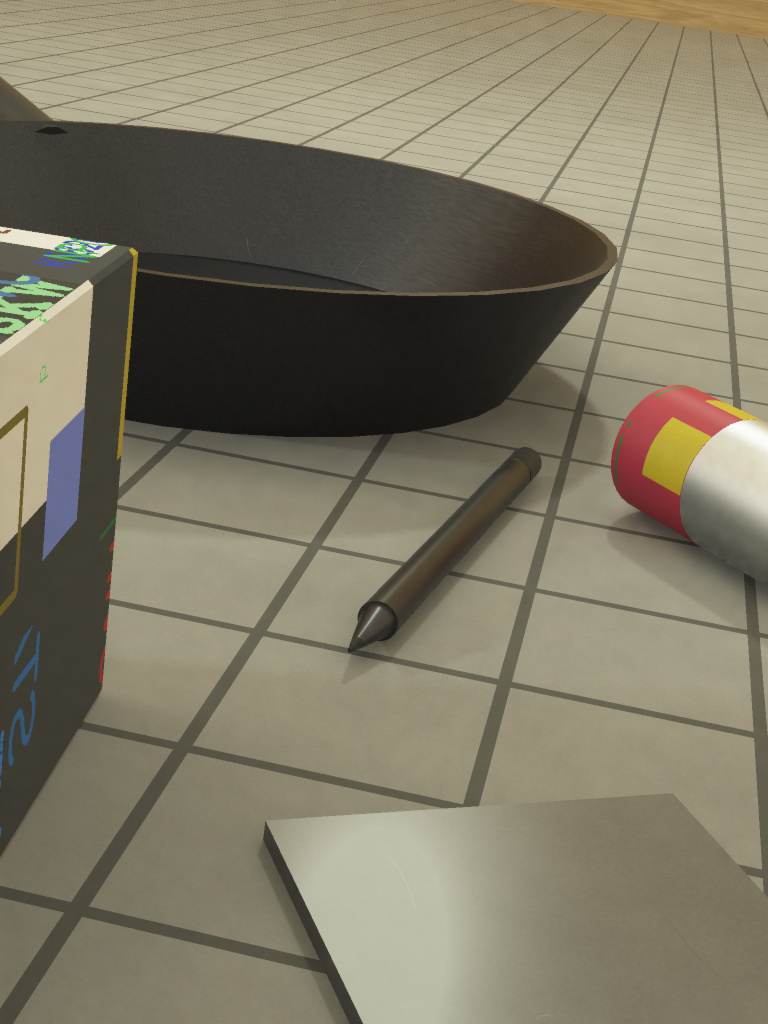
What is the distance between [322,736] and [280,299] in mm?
142

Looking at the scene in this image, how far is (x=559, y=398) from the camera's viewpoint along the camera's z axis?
1.609ft

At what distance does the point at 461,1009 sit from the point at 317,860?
36 millimetres

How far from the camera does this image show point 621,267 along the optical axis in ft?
2.296

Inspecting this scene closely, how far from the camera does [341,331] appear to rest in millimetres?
394

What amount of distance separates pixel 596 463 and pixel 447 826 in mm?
205

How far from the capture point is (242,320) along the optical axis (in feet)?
1.268

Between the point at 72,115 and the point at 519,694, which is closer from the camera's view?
the point at 519,694

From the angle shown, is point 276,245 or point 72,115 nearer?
point 276,245

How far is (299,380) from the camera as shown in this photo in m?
0.405

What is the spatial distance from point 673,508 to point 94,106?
659mm

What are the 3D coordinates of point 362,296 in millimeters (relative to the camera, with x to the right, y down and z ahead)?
(-5, -52, 387)

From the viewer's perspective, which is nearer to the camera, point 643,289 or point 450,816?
point 450,816

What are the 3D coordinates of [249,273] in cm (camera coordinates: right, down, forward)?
(-4.8, -8.5, 57.3)

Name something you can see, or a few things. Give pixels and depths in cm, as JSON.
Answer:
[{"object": "pen", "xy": [443, 551], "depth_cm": 33.9}]

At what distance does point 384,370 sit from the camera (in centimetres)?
41.0

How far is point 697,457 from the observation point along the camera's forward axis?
0.368 metres

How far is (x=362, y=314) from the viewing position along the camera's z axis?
0.392 metres
